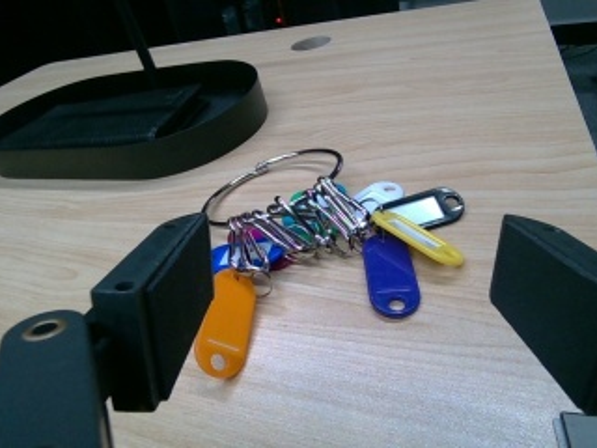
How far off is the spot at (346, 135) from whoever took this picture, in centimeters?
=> Estimated at 29.4 cm.
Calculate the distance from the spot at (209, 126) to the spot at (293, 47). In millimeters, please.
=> Straight line: 247 mm.
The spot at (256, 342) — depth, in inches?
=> The spot at (256, 342) sits about 6.9 in away.
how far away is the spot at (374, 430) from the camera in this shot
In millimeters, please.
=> 135 mm, roughly.
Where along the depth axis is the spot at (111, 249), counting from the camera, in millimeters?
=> Maybe 254 mm.
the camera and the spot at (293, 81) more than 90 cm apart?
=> no
